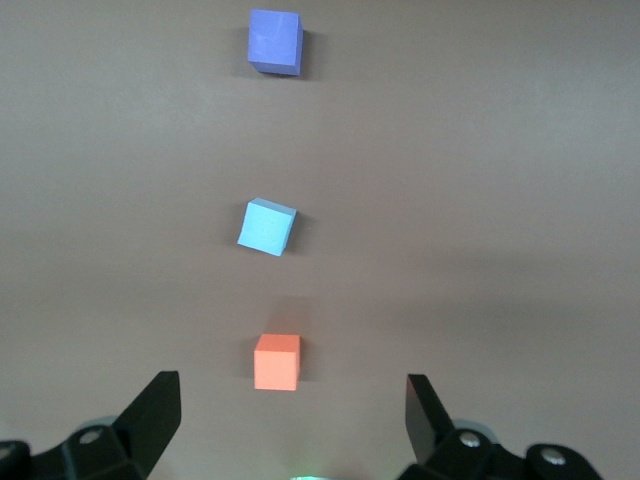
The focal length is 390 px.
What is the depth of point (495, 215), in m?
0.571
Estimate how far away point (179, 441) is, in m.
0.674
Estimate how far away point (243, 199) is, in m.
0.577
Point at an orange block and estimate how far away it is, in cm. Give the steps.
Pixel: (276, 354)
Edges: (275, 389), (278, 334)
Apparent size = √((278 - 275)² + (389 - 334)²) = 55 px
Actual size ≈ 8.3 cm
Distance from the camera = focal length · actual size / apparent size = 390 · 8.3 / 55 = 58.9 cm
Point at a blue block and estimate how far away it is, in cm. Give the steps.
Pixel: (274, 30)
Edges: (248, 40), (301, 44)
Apparent size = √((301 - 248)² + (44 - 40)²) = 53 px
Actual size ≈ 6.5 cm
Distance from the camera = focal length · actual size / apparent size = 390 · 6.5 / 53 = 47.8 cm
